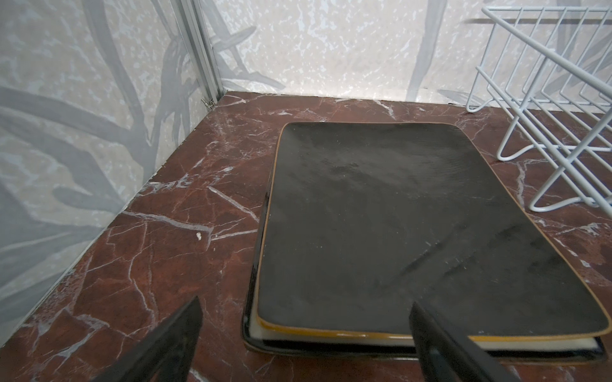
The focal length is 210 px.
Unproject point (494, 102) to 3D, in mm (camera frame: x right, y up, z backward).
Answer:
(326, 141, -370)

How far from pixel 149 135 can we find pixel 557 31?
62.0 centimetres

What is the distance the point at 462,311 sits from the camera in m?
0.13

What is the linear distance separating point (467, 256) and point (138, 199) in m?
0.32

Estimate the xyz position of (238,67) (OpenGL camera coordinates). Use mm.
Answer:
(-130, 226, -422)

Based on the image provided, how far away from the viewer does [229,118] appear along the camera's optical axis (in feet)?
1.15

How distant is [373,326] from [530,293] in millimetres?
100

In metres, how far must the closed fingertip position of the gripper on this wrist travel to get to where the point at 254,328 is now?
0.05

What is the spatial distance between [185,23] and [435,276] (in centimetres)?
47.6

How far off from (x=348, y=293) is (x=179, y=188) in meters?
0.22

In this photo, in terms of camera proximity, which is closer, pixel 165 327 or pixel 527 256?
pixel 165 327

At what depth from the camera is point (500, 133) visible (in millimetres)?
306

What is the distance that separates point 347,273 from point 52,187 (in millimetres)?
307

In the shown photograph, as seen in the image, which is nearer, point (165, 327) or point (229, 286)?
point (165, 327)

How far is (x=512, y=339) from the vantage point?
0.12 meters

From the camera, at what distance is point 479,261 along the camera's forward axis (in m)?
0.15

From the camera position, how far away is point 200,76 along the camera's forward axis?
41.0 centimetres

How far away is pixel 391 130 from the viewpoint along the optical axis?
24.1 centimetres

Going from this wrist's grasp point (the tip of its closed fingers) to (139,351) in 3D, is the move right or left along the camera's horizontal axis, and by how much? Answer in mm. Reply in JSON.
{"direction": "left", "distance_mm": 51}

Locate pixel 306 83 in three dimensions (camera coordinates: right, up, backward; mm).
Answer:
(2, 196, -423)

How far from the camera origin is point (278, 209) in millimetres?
173

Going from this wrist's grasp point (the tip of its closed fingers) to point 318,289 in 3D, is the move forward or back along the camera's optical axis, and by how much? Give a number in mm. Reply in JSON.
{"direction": "forward", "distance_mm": 39}

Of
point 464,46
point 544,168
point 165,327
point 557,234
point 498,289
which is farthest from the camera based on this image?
point 464,46

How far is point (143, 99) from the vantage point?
12.30 inches

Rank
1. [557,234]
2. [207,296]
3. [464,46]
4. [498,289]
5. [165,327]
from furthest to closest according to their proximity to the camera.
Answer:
[464,46]
[557,234]
[207,296]
[498,289]
[165,327]

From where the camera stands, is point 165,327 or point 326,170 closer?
point 165,327

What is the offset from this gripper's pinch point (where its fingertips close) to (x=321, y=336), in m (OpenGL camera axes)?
(0.010, -0.025, -0.025)
